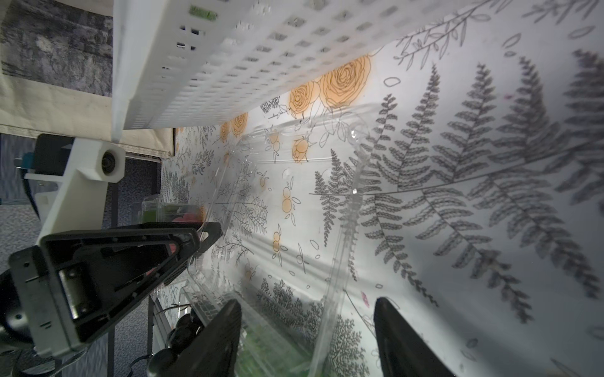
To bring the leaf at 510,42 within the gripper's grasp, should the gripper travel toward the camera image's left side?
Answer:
no
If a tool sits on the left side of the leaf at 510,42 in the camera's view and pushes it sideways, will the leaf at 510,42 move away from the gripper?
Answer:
yes
